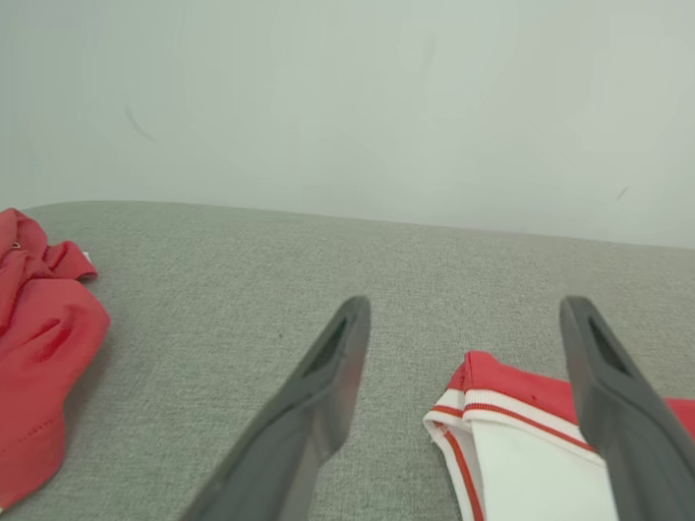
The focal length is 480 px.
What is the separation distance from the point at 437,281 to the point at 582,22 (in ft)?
1.13

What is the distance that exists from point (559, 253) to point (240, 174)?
371mm

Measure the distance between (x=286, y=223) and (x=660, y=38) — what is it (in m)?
0.43

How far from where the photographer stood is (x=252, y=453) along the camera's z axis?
2.80 inches

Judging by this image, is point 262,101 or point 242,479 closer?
point 242,479

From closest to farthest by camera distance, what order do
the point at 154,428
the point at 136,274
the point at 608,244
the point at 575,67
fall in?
the point at 154,428 < the point at 136,274 < the point at 608,244 < the point at 575,67

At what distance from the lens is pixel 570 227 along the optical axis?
0.56 m

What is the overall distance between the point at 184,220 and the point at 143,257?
6.4 cm

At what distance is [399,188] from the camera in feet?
1.86

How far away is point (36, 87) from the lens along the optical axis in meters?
0.57

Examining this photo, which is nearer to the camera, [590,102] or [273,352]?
[273,352]

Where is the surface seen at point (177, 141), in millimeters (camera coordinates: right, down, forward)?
(-182, -131, 574)

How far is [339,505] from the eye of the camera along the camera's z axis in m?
0.19

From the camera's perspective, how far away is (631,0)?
0.44m

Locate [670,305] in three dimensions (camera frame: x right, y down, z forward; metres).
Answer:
(0.224, 0.032, 0.298)

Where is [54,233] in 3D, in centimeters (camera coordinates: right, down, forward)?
(-20.8, -1.9, 39.3)

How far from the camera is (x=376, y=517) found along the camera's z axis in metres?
0.18

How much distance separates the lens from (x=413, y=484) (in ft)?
0.63

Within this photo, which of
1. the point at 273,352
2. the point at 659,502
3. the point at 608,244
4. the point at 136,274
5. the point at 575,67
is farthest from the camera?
the point at 575,67

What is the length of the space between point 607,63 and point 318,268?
391mm

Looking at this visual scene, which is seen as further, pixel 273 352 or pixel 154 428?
pixel 273 352

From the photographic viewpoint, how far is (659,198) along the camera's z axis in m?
0.53

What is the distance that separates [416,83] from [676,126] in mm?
305
